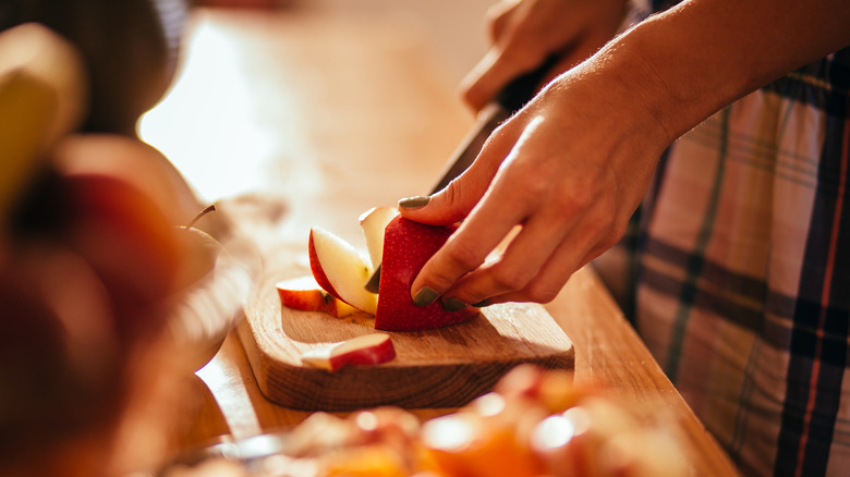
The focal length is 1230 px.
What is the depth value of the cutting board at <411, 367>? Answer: 25.1 inches
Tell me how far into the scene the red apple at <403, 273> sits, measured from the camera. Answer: 26.6 inches
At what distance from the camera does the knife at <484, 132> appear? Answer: 30.6 inches
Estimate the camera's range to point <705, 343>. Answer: 33.2 inches
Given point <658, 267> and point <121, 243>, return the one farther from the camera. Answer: point <658, 267>
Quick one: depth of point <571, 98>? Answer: 24.7 inches
